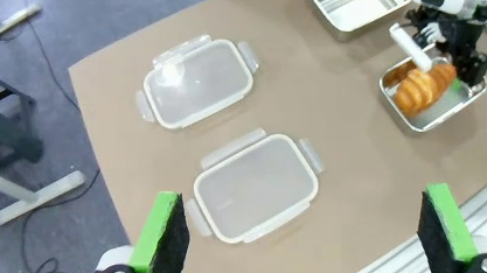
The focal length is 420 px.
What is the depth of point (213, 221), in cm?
65.2
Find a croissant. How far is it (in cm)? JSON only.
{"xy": [422, 88], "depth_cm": 72.3}
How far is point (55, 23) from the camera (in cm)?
185.5
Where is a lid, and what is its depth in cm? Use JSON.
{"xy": [201, 76], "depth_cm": 76.4}
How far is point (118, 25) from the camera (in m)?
1.861
